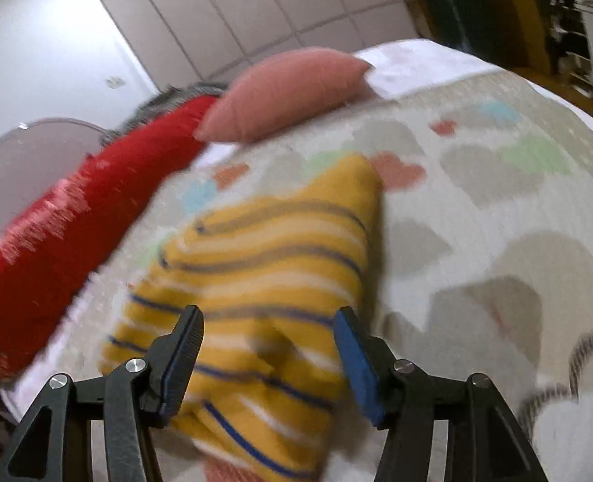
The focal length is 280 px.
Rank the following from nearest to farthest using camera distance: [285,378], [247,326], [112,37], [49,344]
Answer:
1. [285,378]
2. [247,326]
3. [49,344]
4. [112,37]

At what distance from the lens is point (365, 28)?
1.520 metres

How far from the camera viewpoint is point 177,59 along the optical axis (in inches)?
69.88

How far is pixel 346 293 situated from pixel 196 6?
7.720 feet

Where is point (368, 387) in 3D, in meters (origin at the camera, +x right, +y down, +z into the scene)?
(0.023, 0.044, 0.075)

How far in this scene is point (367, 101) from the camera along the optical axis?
21.28 inches

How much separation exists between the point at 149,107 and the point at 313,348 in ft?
4.168

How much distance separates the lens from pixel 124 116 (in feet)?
5.300

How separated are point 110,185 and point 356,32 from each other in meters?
1.925

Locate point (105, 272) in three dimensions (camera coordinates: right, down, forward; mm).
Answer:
(-376, 66, 456)

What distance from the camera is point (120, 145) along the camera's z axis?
0.624 meters

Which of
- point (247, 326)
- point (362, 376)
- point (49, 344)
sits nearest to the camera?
point (362, 376)

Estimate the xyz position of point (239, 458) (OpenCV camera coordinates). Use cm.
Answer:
(-3.0, 13.2, 12.8)

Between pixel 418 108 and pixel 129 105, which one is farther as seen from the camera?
pixel 129 105

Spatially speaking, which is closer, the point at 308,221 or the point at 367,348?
the point at 367,348

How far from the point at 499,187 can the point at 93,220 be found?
0.688m

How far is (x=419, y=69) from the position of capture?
0.575m

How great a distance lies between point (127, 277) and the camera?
0.411 metres

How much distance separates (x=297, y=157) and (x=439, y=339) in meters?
0.375

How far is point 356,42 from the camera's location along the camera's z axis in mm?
1610

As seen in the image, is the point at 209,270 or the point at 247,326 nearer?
the point at 247,326

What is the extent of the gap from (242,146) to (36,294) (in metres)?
0.614

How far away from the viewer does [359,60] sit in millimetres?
454
